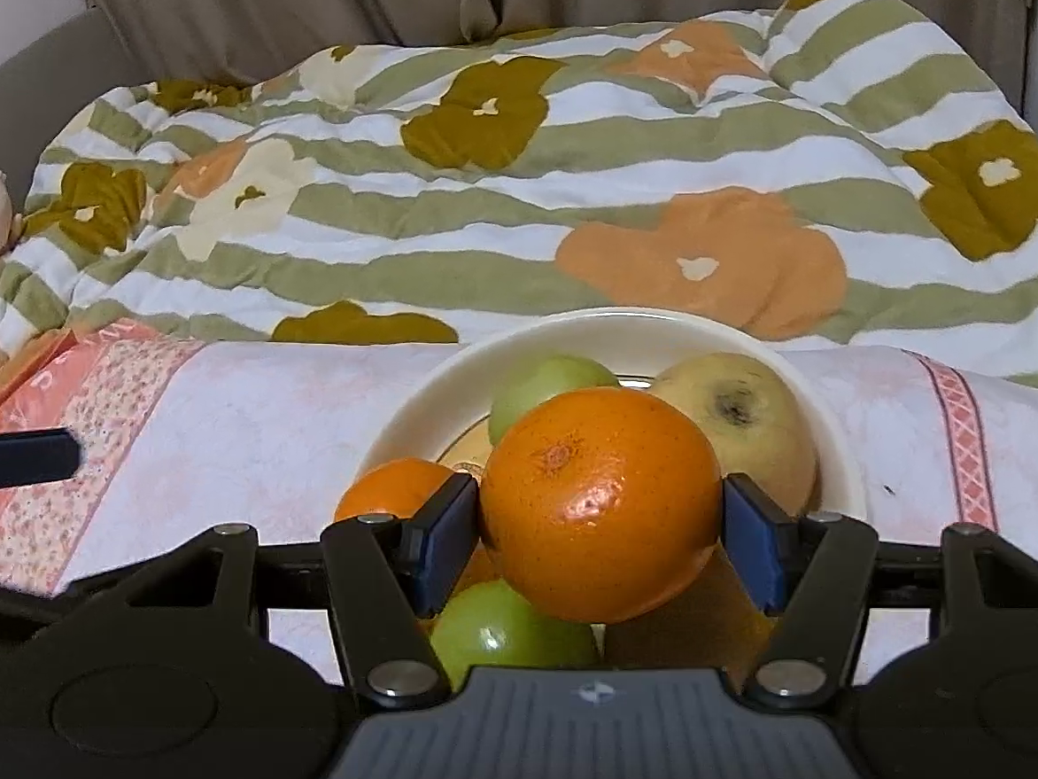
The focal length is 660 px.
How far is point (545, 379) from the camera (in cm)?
24.6
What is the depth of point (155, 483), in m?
0.31
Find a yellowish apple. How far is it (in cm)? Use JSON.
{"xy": [754, 424], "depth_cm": 20.6}
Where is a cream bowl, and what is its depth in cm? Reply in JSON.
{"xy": [420, 397], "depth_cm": 28.1}
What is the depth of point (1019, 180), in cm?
59.0
